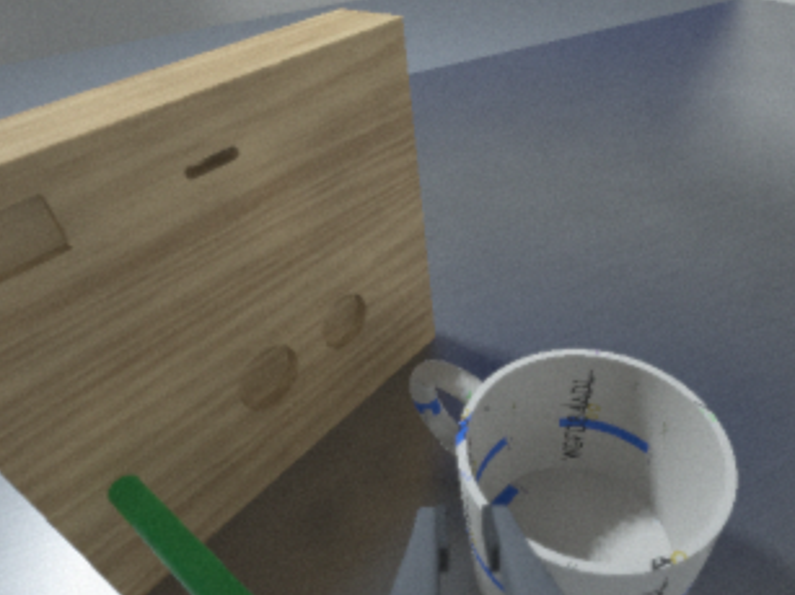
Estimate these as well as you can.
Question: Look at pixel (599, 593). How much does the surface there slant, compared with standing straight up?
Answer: 1 deg.

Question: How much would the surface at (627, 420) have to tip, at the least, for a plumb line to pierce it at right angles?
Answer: 88 deg.

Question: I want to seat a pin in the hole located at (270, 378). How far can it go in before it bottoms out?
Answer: 0.3 inches.

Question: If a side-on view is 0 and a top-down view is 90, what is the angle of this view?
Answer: 38 deg.

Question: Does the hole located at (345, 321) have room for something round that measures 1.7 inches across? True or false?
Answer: False.

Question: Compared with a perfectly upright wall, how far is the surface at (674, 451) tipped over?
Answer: 2 deg.

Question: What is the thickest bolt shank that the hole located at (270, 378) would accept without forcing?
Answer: 1.1 inches.

